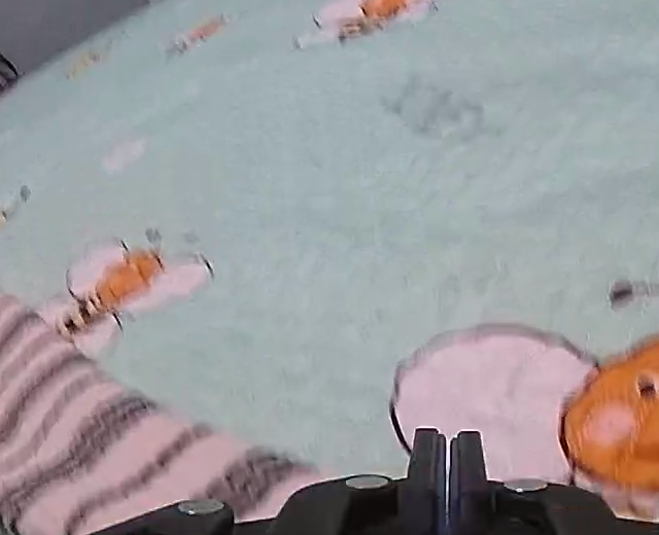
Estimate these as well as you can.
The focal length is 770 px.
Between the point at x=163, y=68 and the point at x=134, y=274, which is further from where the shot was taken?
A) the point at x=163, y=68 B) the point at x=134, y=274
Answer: A) the point at x=163, y=68
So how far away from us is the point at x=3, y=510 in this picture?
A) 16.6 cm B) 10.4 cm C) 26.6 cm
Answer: C) 26.6 cm
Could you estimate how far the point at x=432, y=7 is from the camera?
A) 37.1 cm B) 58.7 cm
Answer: B) 58.7 cm
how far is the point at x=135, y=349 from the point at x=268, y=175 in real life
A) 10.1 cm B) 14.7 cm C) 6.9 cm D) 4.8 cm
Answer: B) 14.7 cm
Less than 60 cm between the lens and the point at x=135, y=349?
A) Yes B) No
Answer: A) Yes
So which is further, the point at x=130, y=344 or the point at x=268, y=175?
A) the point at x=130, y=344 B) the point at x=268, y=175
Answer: B) the point at x=268, y=175
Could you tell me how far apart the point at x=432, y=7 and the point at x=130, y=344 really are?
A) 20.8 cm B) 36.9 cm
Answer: B) 36.9 cm
